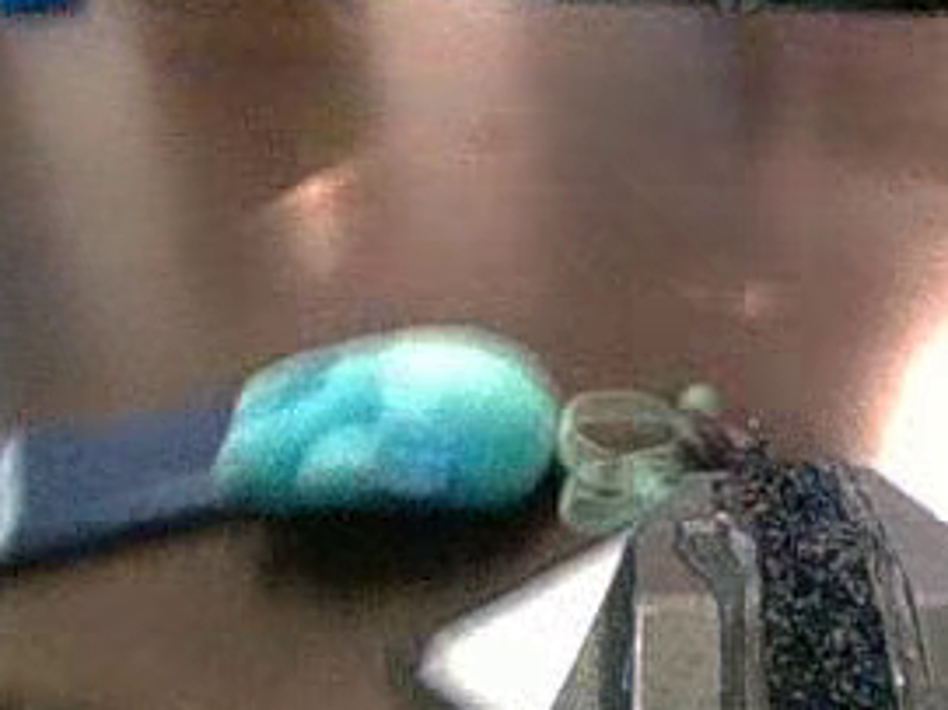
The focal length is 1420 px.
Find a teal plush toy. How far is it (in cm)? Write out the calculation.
Location: (418, 421)
Edges: (231, 424), (553, 417)
Apparent span = √((553 - 231)² + (424 - 417)²) = 322 px
True span ≈ 8.3 cm
Depth = focal length × true span / apparent span = 1420 × 8.3 / 322 = 36.6 cm
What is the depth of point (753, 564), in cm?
8.8
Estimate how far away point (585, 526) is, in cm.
36.6
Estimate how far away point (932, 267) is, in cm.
50.2
